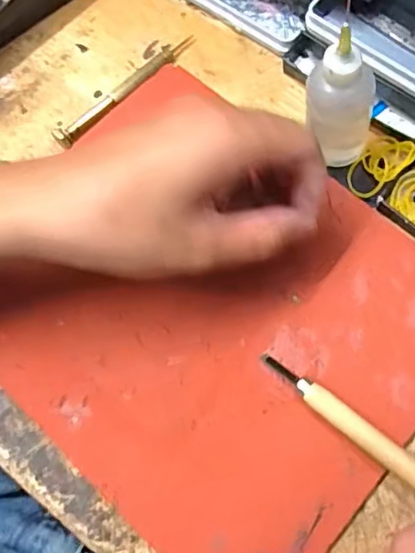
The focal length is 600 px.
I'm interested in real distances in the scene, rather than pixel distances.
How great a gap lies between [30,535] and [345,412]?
245 millimetres

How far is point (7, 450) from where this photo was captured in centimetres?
33.3

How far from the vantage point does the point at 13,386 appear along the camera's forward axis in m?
0.336

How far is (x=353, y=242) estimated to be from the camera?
33.2 cm

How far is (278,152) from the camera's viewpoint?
0.883 feet

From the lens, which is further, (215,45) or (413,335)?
(215,45)

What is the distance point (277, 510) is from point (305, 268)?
0.122m

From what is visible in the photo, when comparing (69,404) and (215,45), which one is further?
(215,45)

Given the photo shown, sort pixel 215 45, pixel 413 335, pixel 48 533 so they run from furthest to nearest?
pixel 48 533
pixel 215 45
pixel 413 335

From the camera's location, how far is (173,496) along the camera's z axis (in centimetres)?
31.3

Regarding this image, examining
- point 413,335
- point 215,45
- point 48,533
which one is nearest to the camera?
point 413,335

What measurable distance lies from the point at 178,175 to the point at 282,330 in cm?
11.4

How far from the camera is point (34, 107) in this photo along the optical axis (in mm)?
396

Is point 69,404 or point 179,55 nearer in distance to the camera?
point 69,404

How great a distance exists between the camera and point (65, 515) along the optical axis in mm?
321

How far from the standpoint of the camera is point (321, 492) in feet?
0.978

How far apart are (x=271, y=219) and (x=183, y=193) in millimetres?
50

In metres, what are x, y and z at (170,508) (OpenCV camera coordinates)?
(-0.016, 0.112, 0.313)

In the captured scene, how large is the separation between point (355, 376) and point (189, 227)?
0.123 meters

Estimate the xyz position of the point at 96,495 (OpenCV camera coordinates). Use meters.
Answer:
(-0.052, 0.106, 0.320)

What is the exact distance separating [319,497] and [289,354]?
70 mm

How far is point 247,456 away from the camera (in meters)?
0.310

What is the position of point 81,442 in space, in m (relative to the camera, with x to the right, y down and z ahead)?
(-0.061, 0.082, 0.327)
